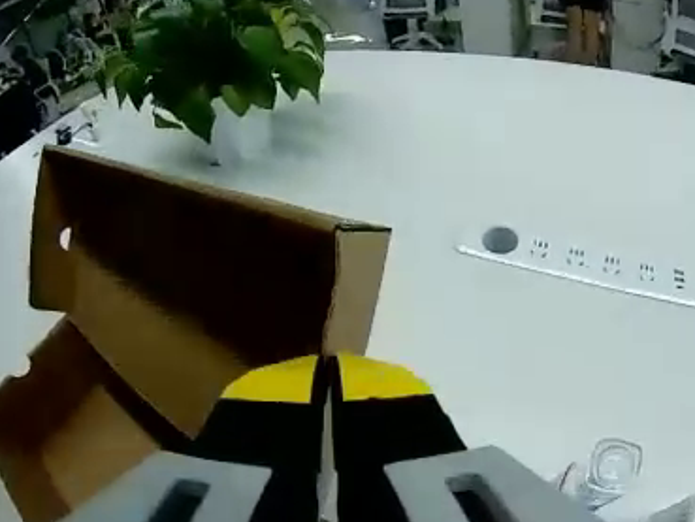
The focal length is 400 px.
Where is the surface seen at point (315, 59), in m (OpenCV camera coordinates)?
(-0.046, -0.295, 0.529)

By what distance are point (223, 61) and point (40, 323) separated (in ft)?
1.520

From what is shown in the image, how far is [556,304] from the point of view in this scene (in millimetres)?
339

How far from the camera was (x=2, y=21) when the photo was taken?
3423 millimetres

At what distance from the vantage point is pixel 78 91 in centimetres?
437.4

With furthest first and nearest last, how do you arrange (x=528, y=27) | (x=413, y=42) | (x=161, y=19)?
(x=413, y=42), (x=528, y=27), (x=161, y=19)

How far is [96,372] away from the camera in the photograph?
34.4 cm

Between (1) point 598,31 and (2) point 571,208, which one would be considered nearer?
(2) point 571,208

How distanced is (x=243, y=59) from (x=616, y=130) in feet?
1.924

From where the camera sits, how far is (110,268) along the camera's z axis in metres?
0.273

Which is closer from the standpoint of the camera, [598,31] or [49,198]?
[49,198]

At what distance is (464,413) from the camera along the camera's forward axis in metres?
0.292

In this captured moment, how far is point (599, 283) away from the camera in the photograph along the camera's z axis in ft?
1.113

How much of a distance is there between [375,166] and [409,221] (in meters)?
0.131

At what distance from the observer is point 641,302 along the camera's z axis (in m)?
0.309

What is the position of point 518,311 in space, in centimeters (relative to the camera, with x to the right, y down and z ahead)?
(15.8, 5.3, 34.5)

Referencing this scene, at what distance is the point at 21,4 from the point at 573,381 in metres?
7.075

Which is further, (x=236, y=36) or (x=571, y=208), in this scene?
(x=236, y=36)

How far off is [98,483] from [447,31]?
341.9 cm

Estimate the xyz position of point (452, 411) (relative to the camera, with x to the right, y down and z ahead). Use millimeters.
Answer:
(84, 123, 295)

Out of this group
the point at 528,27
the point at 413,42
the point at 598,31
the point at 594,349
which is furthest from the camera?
the point at 413,42

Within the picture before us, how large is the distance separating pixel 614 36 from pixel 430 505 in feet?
9.678

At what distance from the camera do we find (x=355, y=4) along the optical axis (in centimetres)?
414.6
